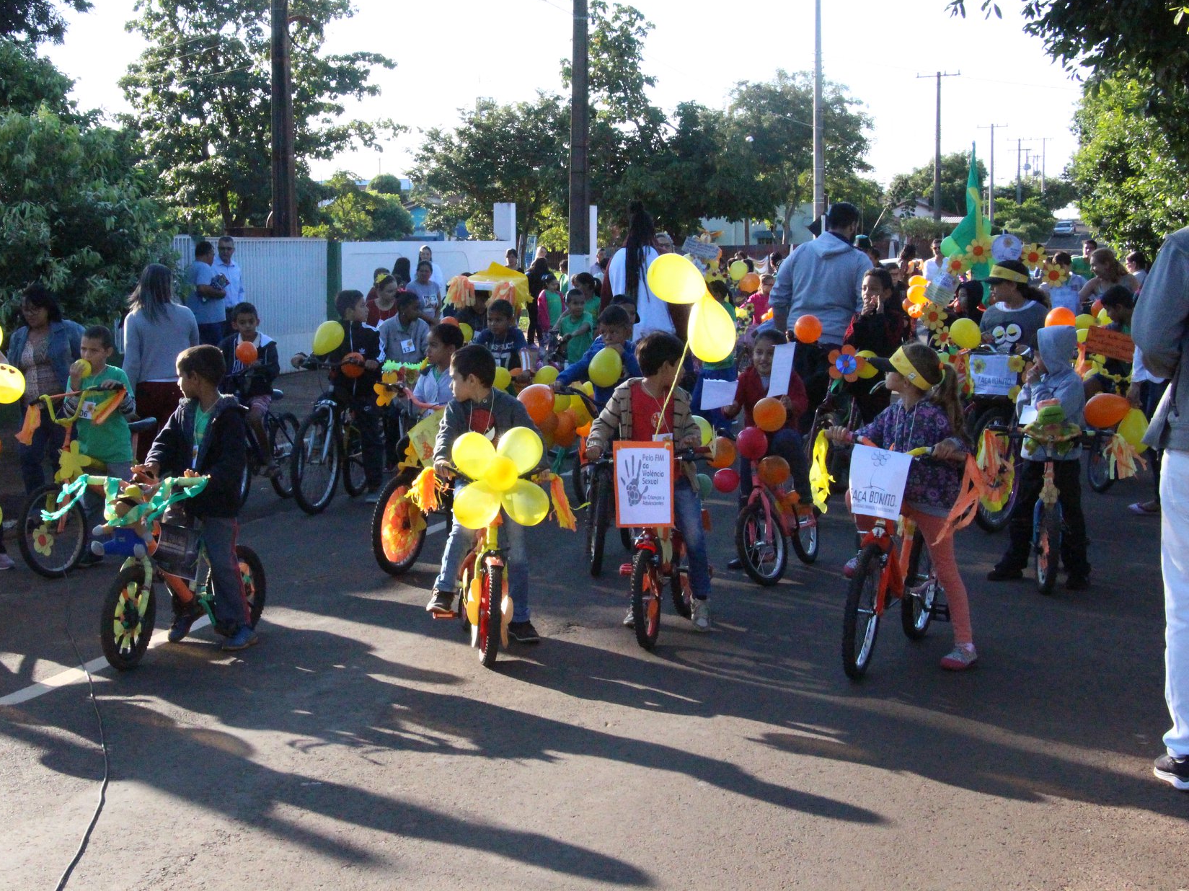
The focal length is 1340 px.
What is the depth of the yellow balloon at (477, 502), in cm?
609.0
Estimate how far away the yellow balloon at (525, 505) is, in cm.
604.7
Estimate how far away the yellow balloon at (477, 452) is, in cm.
603.5
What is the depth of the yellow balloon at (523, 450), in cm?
603.9
